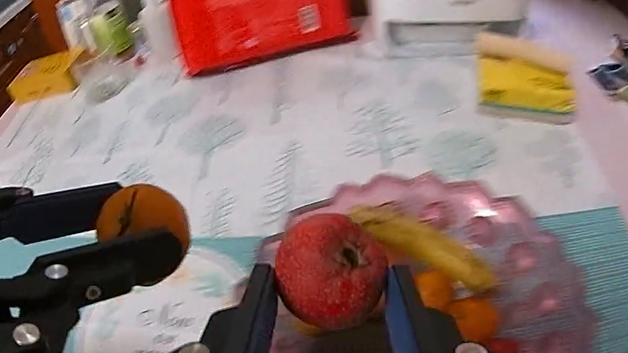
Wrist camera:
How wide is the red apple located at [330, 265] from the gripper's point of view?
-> 33 mm.
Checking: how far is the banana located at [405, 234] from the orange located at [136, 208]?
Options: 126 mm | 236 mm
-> 236 mm
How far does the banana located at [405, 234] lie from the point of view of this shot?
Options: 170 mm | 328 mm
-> 328 mm
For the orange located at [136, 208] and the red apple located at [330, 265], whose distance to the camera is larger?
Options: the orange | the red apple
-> the orange
